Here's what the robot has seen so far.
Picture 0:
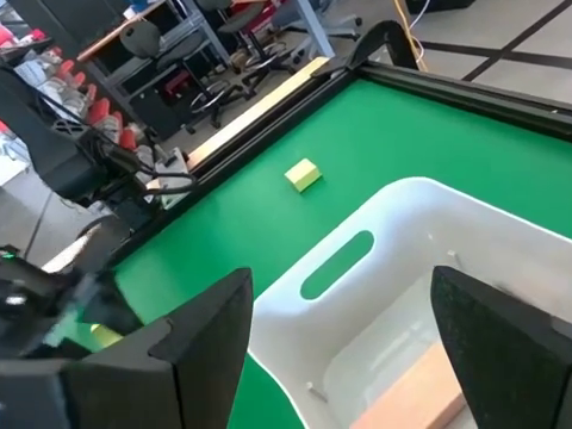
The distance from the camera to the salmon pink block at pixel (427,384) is 19.9 centimetres.
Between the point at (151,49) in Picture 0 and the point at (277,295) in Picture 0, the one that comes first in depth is the point at (277,295) in Picture 0.
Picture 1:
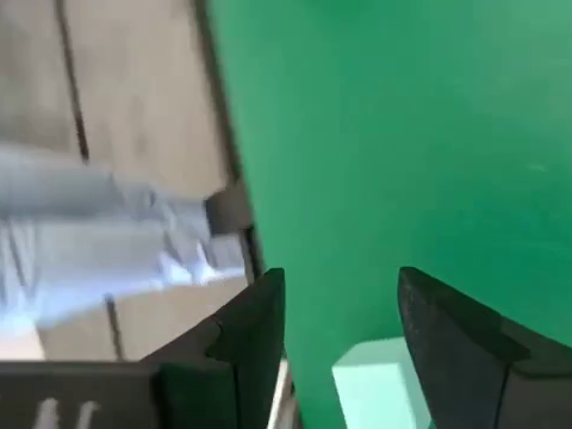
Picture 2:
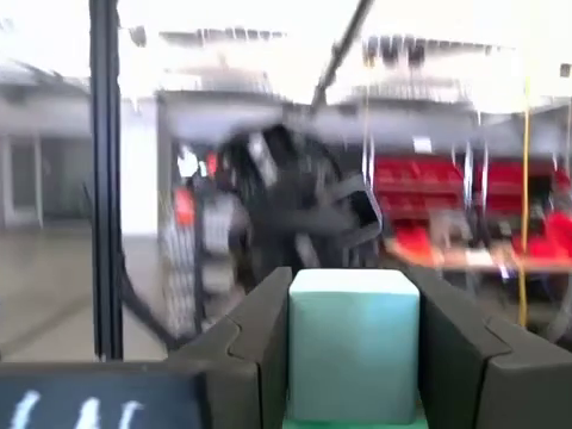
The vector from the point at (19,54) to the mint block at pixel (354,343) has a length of 450.0 centimetres.
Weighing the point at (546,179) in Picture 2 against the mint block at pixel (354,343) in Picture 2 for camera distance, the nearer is the mint block at pixel (354,343) in Picture 2.
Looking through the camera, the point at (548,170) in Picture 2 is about 400.4 centimetres away.
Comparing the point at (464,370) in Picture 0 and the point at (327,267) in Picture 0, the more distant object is the point at (327,267) in Picture 0.
